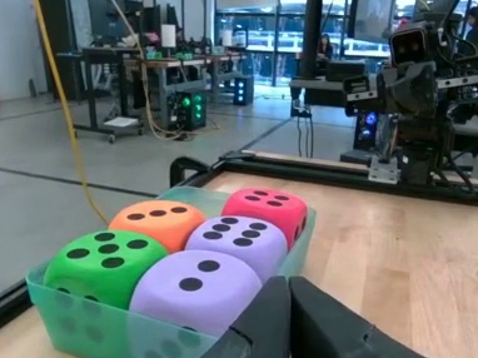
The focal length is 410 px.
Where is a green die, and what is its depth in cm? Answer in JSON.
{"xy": [99, 265], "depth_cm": 30.2}
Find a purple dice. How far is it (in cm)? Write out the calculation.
Location: (247, 238)
Edges: (202, 224), (282, 260)
Apparent span = sqrt((282 - 202)**2 + (260 - 224)**2) = 88 px
Actual span ~ 8.0 cm
Distance from the camera = focal length * actual span / apparent span = 410 * 8.0 / 88 = 37.3 cm
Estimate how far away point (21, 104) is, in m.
5.52
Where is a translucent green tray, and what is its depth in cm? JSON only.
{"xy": [129, 342], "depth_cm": 29.7}
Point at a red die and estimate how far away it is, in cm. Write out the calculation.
Location: (268, 204)
Edges: (235, 193), (302, 228)
Apparent span = sqrt((302 - 235)**2 + (228 - 193)**2) = 76 px
Actual span ~ 8.1 cm
Distance from the camera = focal length * actual span / apparent span = 410 * 8.1 / 76 = 43.7 cm
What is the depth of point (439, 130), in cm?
67.1
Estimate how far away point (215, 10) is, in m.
5.01
